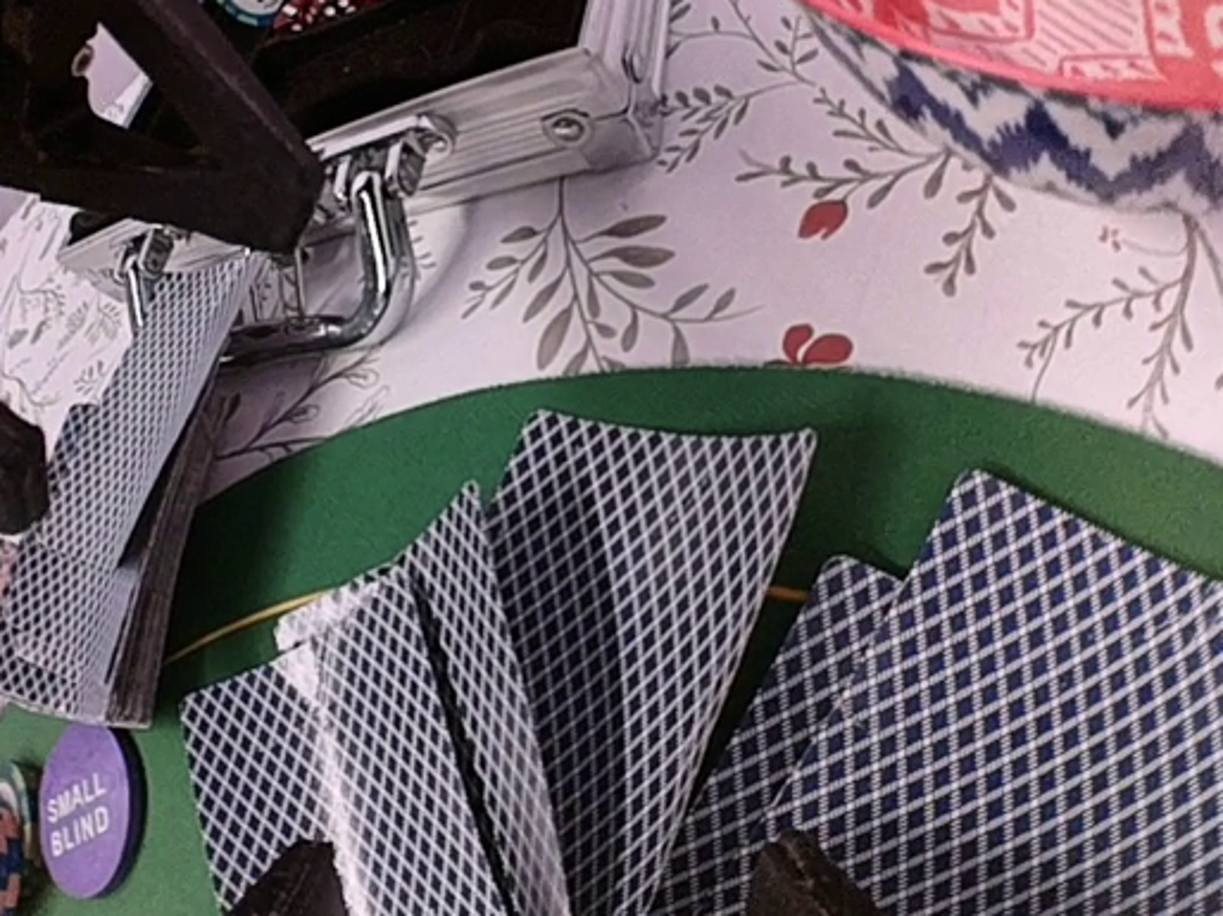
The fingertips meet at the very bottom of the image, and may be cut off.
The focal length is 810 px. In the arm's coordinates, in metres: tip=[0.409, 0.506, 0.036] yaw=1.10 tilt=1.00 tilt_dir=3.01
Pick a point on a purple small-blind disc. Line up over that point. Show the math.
Purple small-blind disc: pixel (91, 781)
Where the gripper would land: (591, 872)
Gap right in the image ≈ -0.136 m
Gap up in the image ≈ 0.013 m
Image right, in the arm's axes = (cos(yaw), sin(yaw)) = (cos(1.10), sin(1.10)) = (0.454, 0.891)
Image up, in the arm's axes = (-sin(yaw), cos(yaw)) = (-0.891, 0.454)
Move = gap right × image right + gap up × image up = -0.136 × (0.454, 0.891) + 0.013 × (-0.891, 0.454) = (-0.073, -0.115) m
Goal = tip + move = (0.409, 0.506) + (-0.073, -0.115) = (0.336, 0.391) m
Distance to move = √((-0.073)² + (-0.115)²) = 0.136 m
Lined up before moving (within 0.02 m)? 0.136 ≥ 0.02, so no
